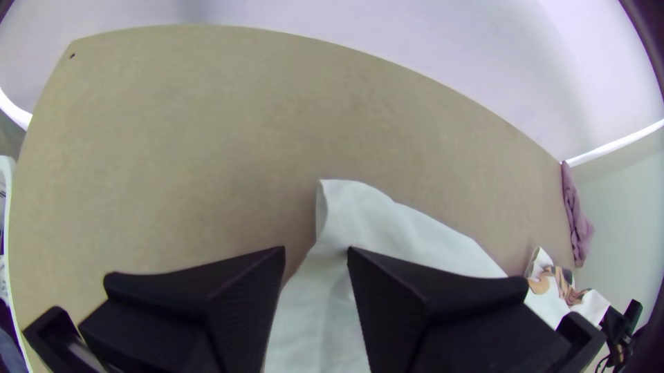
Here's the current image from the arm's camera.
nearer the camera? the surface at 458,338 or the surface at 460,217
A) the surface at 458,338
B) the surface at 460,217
A)
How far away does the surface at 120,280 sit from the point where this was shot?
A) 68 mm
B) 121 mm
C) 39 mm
C)
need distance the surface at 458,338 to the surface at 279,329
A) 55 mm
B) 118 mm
B)
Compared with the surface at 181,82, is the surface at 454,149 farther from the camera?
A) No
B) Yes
B)
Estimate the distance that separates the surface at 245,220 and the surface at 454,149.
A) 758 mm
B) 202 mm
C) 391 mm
B)
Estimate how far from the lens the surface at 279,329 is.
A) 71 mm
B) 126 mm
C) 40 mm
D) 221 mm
B)
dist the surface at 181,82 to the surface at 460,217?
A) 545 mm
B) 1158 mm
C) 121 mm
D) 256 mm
D)
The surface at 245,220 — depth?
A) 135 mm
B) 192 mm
A)
